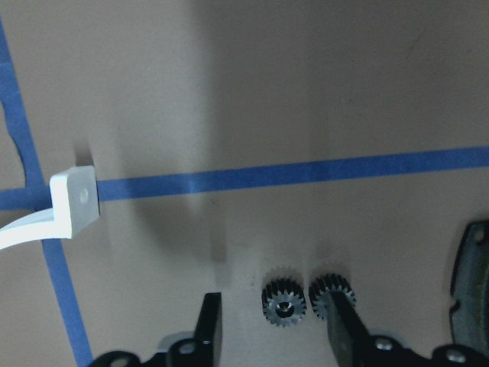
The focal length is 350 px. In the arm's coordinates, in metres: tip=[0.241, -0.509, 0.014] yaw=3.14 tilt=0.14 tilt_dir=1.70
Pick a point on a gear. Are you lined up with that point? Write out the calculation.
Gear: pixel (283, 296)
Spot straight below the gripper: (271, 293)
Error right in the image ≈ 0.006 m
Error up in the image ≈ -0.001 m
Image right, in the arm's axes = (cos(yaw), sin(yaw)) = (cos(3.14), sin(3.14)) = (-1.000, 0.002)
Image up, in the arm's axes = (-sin(yaw), cos(yaw)) = (-0.002, -1.000)
Move = error right × image right + error up × image up = 0.006 × (-1.000, 0.002) + (-0.001) × (-0.002, -1.000) = (-0.006, 0.001) m
Goal = tip + move = (0.241, -0.509) + (-0.006, 0.001) = (0.235, -0.508) m
Distance to move = √((-0.006)² + 0.001²) = 0.006 m
Lined up (within 0.02 m)? 0.006 < 0.02, so yes
